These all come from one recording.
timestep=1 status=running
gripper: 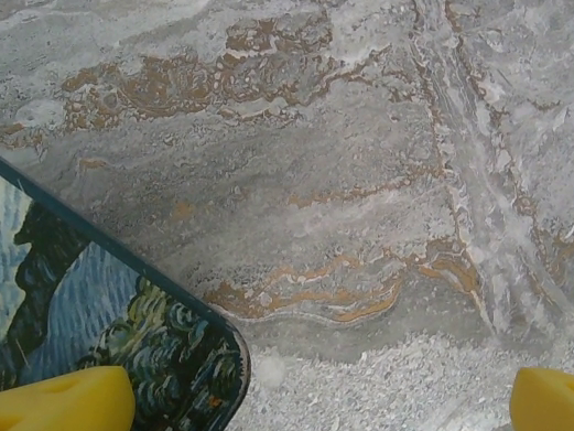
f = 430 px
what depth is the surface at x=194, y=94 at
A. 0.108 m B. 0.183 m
B.
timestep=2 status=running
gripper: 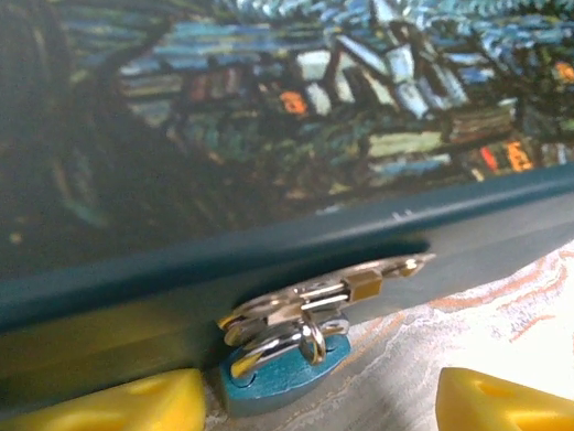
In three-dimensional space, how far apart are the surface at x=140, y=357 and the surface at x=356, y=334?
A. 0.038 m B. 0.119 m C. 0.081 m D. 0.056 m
D.
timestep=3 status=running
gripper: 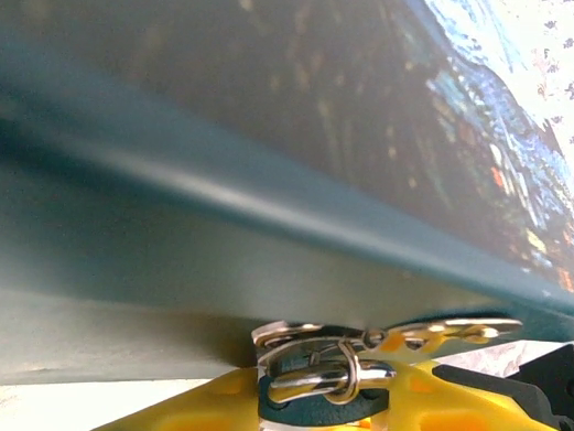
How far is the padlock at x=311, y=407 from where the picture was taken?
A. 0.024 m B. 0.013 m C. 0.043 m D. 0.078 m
D.
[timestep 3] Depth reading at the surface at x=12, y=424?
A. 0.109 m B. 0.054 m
A.
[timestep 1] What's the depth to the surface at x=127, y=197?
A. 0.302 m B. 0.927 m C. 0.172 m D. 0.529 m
C.
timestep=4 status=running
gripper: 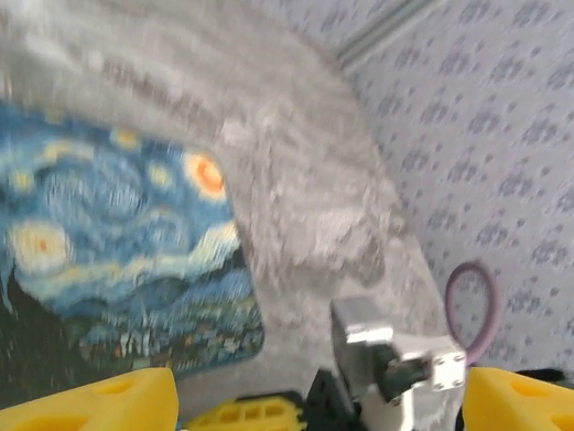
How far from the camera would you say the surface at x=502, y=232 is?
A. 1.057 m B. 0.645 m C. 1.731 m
B.
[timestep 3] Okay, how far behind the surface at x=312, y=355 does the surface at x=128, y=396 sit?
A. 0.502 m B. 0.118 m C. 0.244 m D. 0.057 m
D.
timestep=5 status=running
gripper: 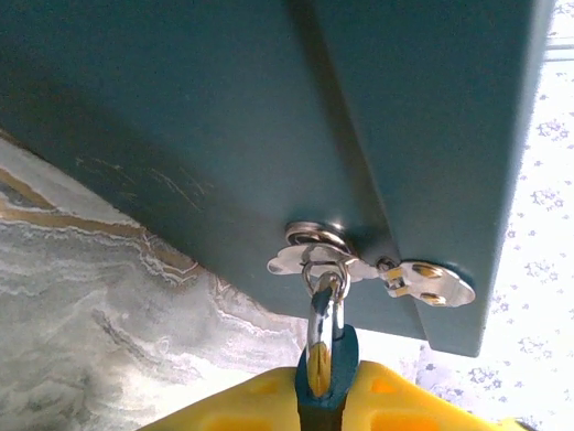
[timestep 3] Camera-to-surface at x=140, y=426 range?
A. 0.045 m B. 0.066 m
B.
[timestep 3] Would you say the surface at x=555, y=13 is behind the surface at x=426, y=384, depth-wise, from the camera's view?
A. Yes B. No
A.
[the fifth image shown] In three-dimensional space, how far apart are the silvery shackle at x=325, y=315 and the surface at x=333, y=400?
0.015 m
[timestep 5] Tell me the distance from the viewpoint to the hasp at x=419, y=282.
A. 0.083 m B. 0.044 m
A.
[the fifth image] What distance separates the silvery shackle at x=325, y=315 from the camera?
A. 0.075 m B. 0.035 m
A.
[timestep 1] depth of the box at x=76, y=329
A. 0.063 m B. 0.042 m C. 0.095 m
C.
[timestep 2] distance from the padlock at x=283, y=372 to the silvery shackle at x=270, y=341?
0.011 m
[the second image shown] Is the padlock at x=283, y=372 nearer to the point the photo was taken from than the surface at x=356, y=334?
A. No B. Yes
B.
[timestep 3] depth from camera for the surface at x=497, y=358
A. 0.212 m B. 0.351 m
B.
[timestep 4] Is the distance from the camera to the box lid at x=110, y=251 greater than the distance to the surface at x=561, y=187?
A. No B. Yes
A.
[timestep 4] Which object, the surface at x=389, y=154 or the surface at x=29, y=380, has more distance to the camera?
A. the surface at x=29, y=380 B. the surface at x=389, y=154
B.
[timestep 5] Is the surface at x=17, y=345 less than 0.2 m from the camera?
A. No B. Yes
B.
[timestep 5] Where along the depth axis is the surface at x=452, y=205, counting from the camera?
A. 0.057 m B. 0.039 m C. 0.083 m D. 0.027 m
A.
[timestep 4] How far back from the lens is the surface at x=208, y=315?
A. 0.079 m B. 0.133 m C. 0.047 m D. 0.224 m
D.
